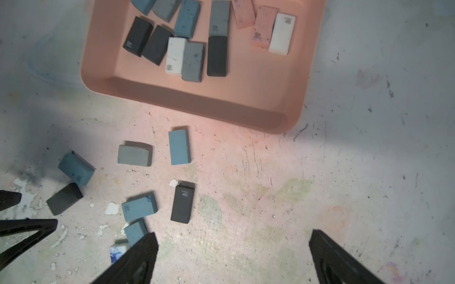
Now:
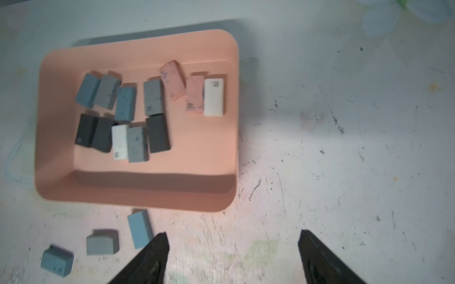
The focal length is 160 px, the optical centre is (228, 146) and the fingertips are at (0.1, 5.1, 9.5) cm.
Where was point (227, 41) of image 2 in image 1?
out of view
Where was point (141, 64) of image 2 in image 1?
out of view
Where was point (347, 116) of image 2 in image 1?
[399, 83]
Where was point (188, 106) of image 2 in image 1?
[255, 36]
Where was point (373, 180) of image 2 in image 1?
[409, 143]
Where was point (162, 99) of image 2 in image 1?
[228, 22]
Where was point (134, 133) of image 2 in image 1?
[194, 49]
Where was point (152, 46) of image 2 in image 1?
out of view
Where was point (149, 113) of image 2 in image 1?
[213, 33]
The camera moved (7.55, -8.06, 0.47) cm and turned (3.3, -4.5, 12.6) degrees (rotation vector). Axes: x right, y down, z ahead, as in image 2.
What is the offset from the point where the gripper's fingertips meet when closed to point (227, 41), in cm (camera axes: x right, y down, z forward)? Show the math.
In image 1: out of view, so can't triangulate
Depth ≈ 19.7 cm
Right of the camera ≈ -0.1 cm
Down from the camera ≈ -12.1 cm
From the fingertips = (right, down, depth) - fingertips = (-0.1, -12.1, 19.7) - (0.1, 5.1, 9.5) = (-0.2, -17.2, 10.2) cm
Between the fingers? no
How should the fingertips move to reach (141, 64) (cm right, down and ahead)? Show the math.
In image 1: out of view, so can't triangulate
Depth ≈ 23.3 cm
Right of the camera ≈ -12.8 cm
Down from the camera ≈ -11.1 cm
From the fingertips = (right, down, depth) - fingertips = (-12.8, -11.1, 23.3) - (0.1, 5.1, 9.5) = (-12.9, -16.2, 13.8) cm
Between the fingers? no
